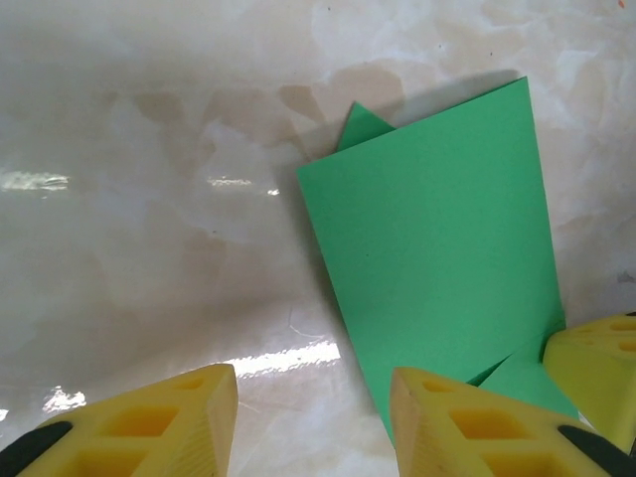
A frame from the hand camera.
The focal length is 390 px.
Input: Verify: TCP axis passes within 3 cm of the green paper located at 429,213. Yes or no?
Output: no
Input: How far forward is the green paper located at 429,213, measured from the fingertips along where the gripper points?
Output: 5.1 cm
